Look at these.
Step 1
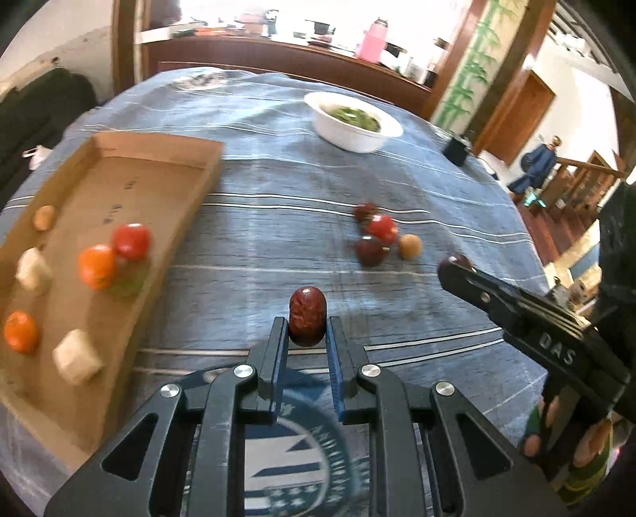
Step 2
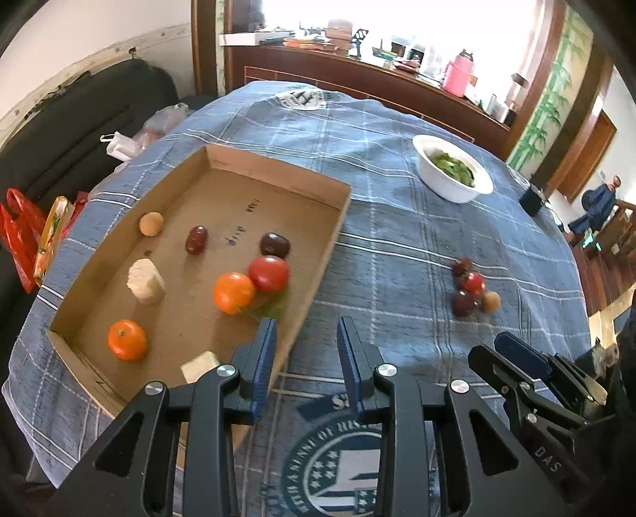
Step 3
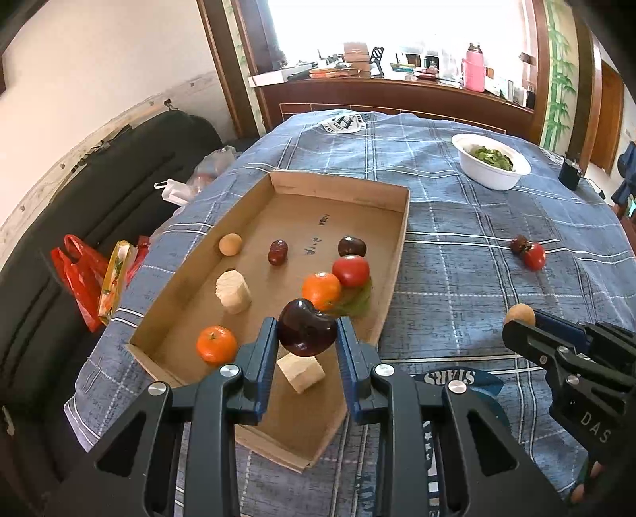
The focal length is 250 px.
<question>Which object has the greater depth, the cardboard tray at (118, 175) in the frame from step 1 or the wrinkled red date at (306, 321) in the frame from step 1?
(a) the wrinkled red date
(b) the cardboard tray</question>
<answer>(b)</answer>
